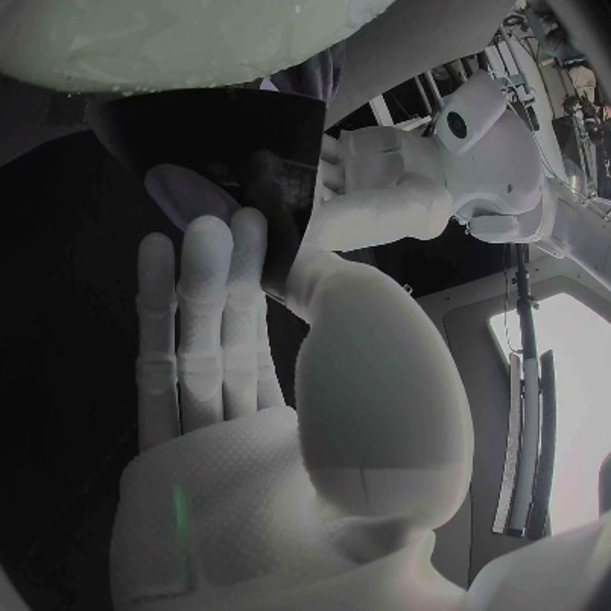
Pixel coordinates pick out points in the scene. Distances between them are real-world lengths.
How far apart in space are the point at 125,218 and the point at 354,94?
1.968ft

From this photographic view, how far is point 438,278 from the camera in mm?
2456

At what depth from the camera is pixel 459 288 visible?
7.504 ft

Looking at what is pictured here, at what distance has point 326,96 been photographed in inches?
7.65

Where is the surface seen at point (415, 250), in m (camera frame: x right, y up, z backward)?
(1.461, 0.588, -2.476)

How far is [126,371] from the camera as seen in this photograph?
324 mm

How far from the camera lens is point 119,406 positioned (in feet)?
0.979

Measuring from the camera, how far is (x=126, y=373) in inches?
12.71

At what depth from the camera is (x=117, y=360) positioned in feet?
1.023

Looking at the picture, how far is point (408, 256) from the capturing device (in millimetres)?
2553

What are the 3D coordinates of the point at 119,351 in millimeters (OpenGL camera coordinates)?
(-393, -77, -317)

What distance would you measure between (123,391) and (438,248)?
9.893ft

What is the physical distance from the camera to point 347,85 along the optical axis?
0.359 metres

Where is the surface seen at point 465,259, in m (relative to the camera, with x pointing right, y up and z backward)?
(2.079, 0.486, -2.188)
